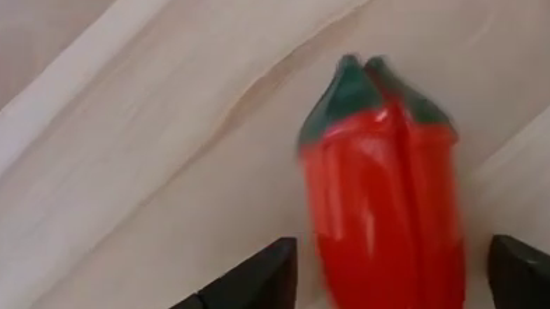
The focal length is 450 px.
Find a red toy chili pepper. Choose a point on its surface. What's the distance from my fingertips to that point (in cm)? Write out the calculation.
Where the fingertips would meet: at (383, 255), depth ≈ 11.0 cm
Red toy chili pepper: at (379, 137), depth ≈ 8.2 cm
Forward = object depth - fingertip depth = 8.2 - 11.0 = -2.8 cm
Right of the fingertips ≈ -0.3 cm
Down from the fingertips ≈ -2.6 cm
Straight-line distance = √(forward² + right² + down²) = √((-2.8)² + (-0.3)² + (-2.6)²) = 3.8 cm
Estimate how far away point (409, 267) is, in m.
0.083
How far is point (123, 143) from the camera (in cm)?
11.5
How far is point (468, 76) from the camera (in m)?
0.107
